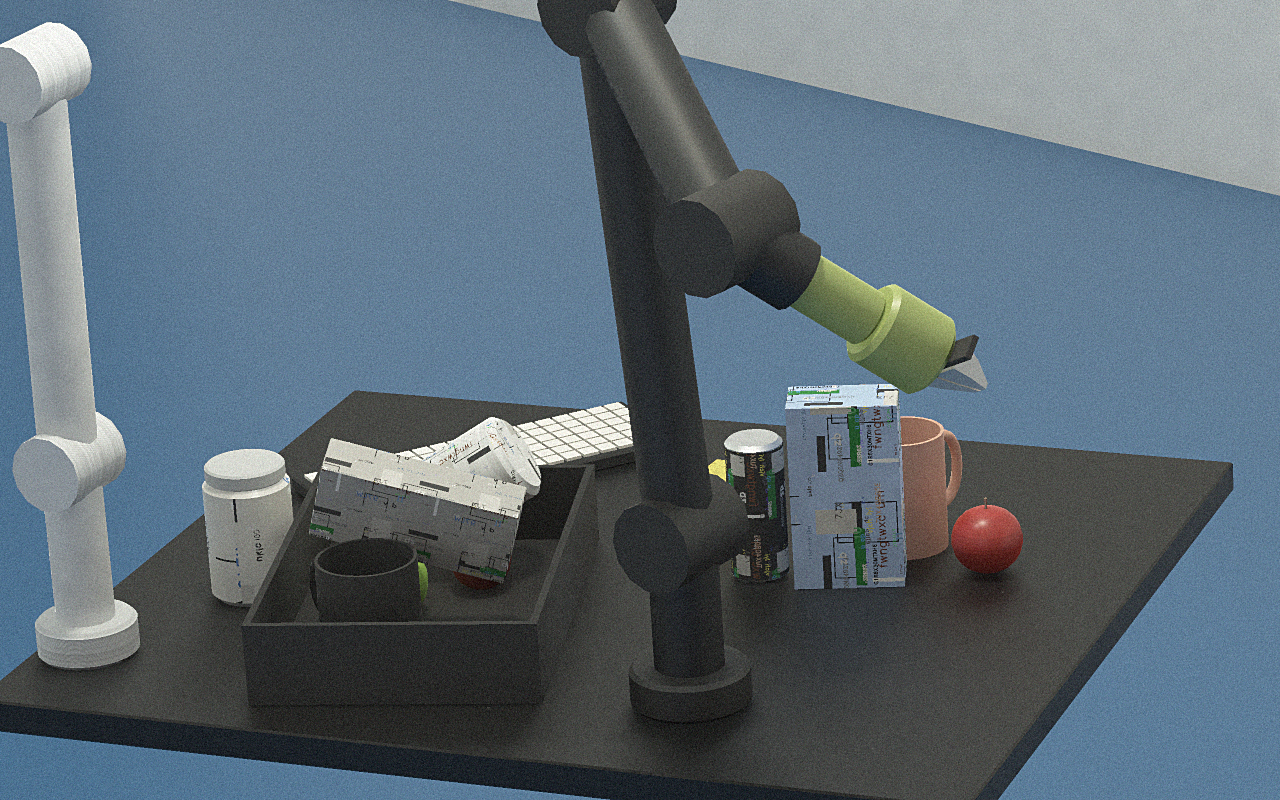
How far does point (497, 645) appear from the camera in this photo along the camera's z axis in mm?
4524

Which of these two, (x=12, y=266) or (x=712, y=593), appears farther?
(x=12, y=266)

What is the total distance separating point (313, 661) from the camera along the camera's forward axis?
14.930ft

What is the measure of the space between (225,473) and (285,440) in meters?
2.405

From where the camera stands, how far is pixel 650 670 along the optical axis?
450.3 centimetres

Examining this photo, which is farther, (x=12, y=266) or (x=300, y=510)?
(x=12, y=266)

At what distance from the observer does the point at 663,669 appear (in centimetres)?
449.0

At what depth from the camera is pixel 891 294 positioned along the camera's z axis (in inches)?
164.19

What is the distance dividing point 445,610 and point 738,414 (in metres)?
2.425

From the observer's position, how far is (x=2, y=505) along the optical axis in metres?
6.983

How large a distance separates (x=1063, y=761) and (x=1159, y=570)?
126.4 centimetres

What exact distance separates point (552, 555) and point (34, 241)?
60.9 centimetres

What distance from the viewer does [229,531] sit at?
4.756m

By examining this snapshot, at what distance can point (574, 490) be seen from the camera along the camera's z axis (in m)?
4.869

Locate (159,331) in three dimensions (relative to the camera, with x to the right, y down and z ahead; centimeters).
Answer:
(-69.9, -10.0, 760.9)

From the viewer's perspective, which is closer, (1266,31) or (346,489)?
(346,489)

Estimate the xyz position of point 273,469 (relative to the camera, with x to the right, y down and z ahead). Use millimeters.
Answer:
(-333, 63, 4753)

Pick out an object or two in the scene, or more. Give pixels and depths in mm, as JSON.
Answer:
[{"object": "box", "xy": [846, 486], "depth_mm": 4706}]
